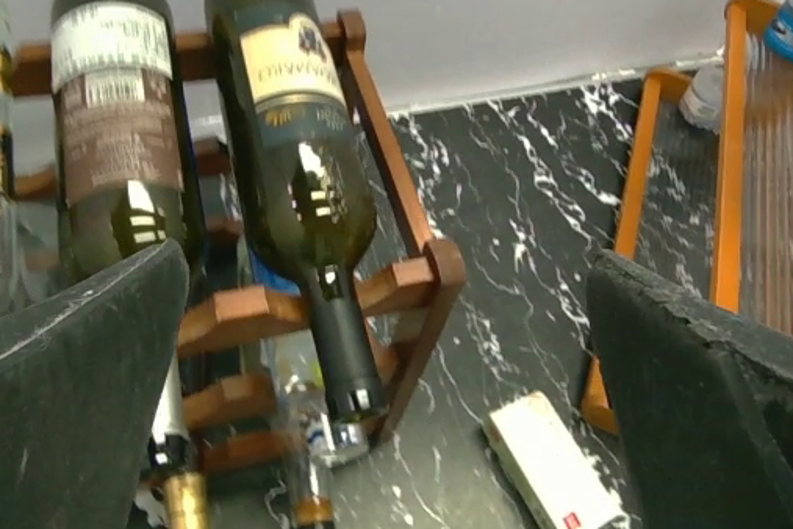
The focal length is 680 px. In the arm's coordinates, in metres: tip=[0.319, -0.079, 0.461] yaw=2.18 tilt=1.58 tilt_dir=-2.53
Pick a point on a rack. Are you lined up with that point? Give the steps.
Rack: pixel (413, 277)
Going straight down, the gripper lands at: (316, 473)
Gap right in the picture ~ 0.046 m
Gap up in the picture ~ 0.110 m
Picture right, in the arm's axes = (cos(yaw), sin(yaw)) = (cos(2.18), sin(2.18)) = (-0.572, 0.820)
Picture up, in the arm's axes = (-sin(yaw), cos(yaw)) = (-0.820, -0.572)
Move = gap right * picture right + gap up * picture up = 0.046 * (-0.572, 0.820) + 0.110 * (-0.820, -0.572) = (-0.117, -0.025) m
Goal = tip + move = (0.319, -0.079) + (-0.117, -0.025) = (0.202, -0.104) m
Length of the move = sqrt((-0.117)**2 + (-0.025)**2) = 0.120 m
Lined up (within 0.02 m)? 0.120 >= 0.02, so no
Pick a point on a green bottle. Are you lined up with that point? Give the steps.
Green bottle: pixel (296, 152)
Going straight down, the gripper lands at: (316, 473)
Gap right in the picture ~ -0.023 m
Gap up in the picture ~ 0.163 m
Picture right, in the arm's axes = (cos(yaw), sin(yaw)) = (cos(2.18), sin(2.18)) = (-0.572, 0.820)
Picture up, in the arm's axes = (-sin(yaw), cos(yaw)) = (-0.820, -0.572)
Move = gap right * picture right + gap up * picture up = -0.023 * (-0.572, 0.820) + 0.163 * (-0.820, -0.572) = (-0.121, -0.112) m
Goal = tip + move = (0.319, -0.079) + (-0.121, -0.112) = (0.198, -0.191) m
Length of the move = sqrt((-0.121)**2 + (-0.112)**2) = 0.165 m
Lined up (within 0.02 m)? 0.165 >= 0.02, so no
